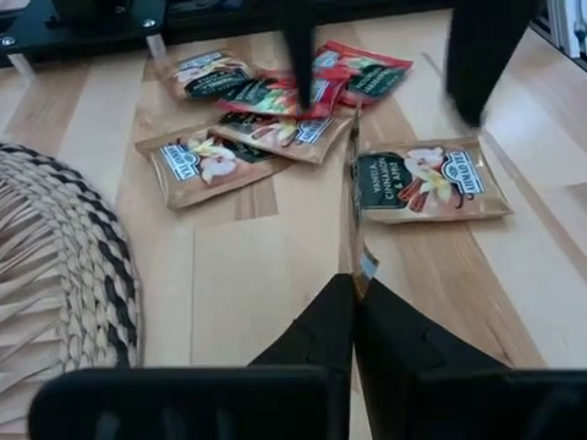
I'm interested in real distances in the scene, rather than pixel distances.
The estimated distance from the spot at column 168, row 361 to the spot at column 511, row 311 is 14.1 cm.
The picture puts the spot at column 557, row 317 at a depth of 15.4 cm.
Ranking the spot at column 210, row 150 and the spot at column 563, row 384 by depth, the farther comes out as the spot at column 210, row 150.
